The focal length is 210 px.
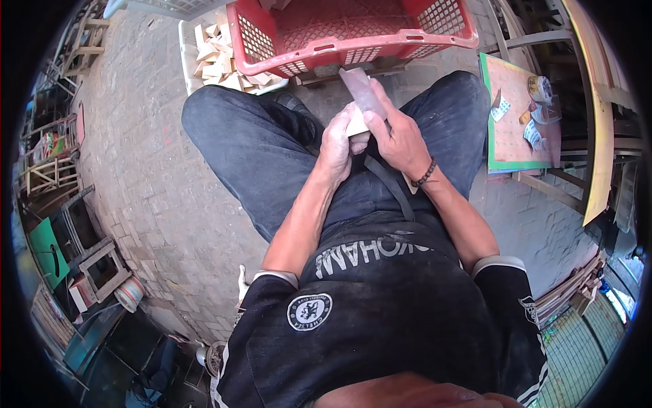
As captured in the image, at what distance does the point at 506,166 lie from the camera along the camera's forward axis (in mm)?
533

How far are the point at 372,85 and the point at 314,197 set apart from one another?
0.661ft

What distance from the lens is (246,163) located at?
1.007 ft

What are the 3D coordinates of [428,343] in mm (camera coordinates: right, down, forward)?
(90, 129, 148)

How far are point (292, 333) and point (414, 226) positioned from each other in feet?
0.779

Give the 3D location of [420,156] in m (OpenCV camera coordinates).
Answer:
(0.134, -0.074, 0.290)

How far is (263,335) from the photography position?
0.632 feet

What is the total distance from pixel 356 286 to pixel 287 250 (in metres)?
0.137

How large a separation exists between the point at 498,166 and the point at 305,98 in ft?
2.356

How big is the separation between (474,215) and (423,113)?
24.3cm

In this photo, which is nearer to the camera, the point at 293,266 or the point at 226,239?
the point at 293,266

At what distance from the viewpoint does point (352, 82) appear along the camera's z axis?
0.868 feet

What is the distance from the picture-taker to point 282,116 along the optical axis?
44.5 cm

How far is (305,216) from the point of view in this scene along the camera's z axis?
0.334 metres

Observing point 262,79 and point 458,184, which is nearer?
point 458,184

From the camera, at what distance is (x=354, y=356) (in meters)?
0.156

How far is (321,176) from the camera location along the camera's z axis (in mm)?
312

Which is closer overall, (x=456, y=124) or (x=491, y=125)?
(x=456, y=124)

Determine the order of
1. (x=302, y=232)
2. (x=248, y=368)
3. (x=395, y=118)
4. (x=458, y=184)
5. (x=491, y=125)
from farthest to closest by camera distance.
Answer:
(x=491, y=125), (x=458, y=184), (x=302, y=232), (x=395, y=118), (x=248, y=368)

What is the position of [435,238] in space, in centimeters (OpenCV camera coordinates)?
(16.5, 5.4, 30.0)

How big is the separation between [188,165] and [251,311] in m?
0.803

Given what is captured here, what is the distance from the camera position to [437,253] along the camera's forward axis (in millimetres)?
267

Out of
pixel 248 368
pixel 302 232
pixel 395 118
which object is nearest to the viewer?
pixel 248 368
